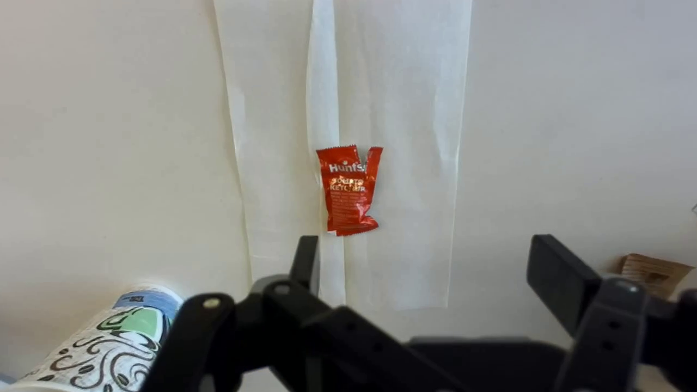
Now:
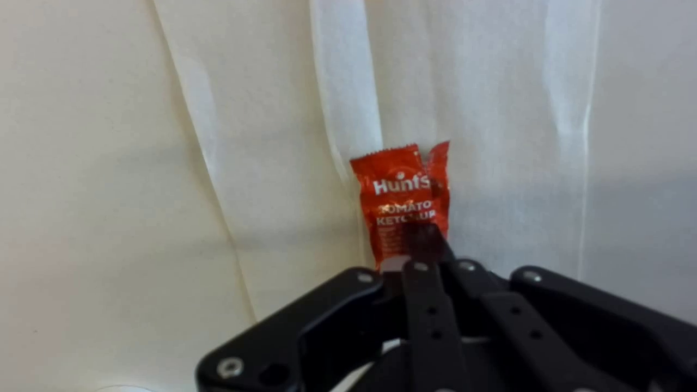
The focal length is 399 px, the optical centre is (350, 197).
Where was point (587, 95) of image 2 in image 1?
[457, 139]
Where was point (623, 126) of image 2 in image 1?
[477, 160]
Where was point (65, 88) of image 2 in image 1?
[161, 91]
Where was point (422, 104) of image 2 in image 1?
[364, 131]
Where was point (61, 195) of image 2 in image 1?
[143, 152]
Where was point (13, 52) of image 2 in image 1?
[137, 68]
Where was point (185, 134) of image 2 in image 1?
[225, 127]
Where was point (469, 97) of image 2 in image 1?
[391, 131]
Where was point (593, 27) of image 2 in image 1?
[461, 103]
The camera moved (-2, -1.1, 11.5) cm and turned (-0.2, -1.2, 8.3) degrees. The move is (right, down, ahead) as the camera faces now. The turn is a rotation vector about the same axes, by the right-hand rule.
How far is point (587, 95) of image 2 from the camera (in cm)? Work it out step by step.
Match in image 1: (457, 139)
Lens distortion: small
Corrected for the turn = (457, 139) rotated by (0.2, 1.2, -8.3) degrees = (456, 122)
Parallax in x = 456 - 587 = -131 px
Pixels from centre = 456 - 350 = 106 px
Depth = (focal length × move right - pixels from centre × move ahead) / parallax = (399 × (-2) - 106 × 11.5) / (-131) = (-798 - 1219) / (-131) = -2017 / (-131) = 15.4 cm
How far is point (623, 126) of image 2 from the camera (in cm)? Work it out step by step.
Match in image 1: (477, 160)
Lens distortion: small
Corrected for the turn = (477, 160) rotated by (0.2, 1.2, -8.3) degrees = (479, 140)
Parallax in x = 479 - 623 = -144 px
Pixels from centre = 479 - 350 = 129 px
Depth = (focal length × move right - pixels from centre × move ahead) / parallax = (399 × (-2) - 129 × 11.5) / (-144) = (-798 - 1483.5) / (-144) = -2281.5 / (-144) = 15.8 cm
